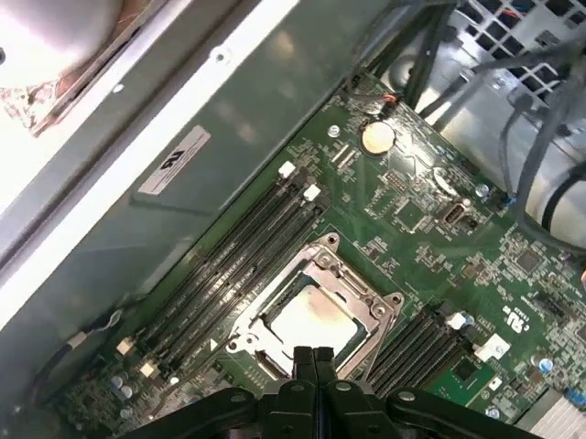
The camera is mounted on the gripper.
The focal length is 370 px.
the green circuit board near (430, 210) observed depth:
23.0 centimetres
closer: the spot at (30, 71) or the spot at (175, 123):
the spot at (175, 123)
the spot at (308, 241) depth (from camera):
23.1 centimetres
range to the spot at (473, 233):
22.9 centimetres
